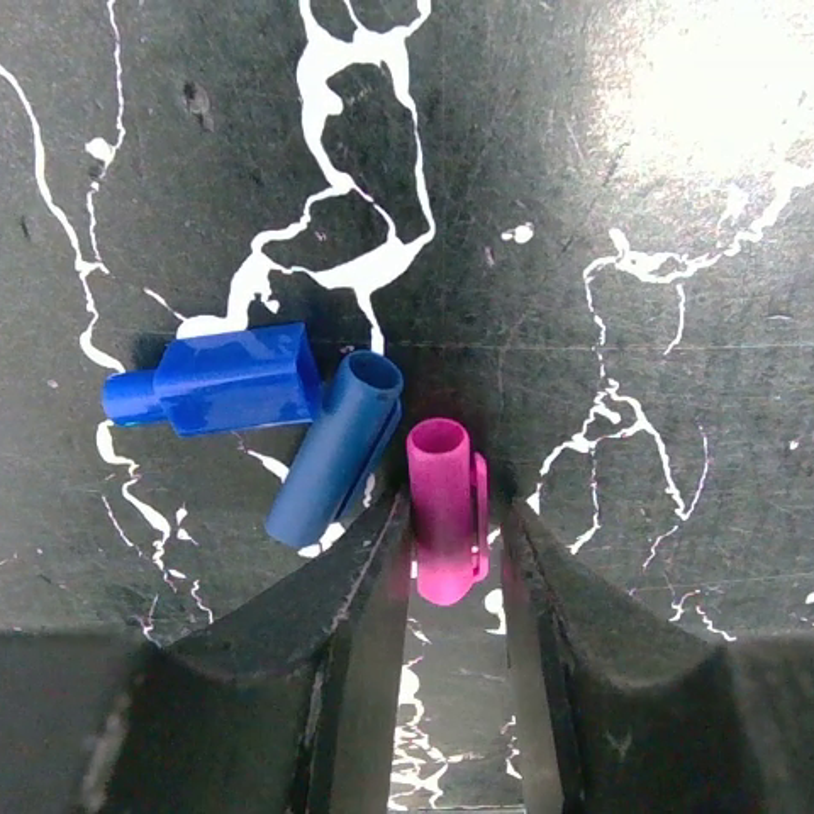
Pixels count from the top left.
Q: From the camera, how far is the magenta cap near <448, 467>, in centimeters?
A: 12.9
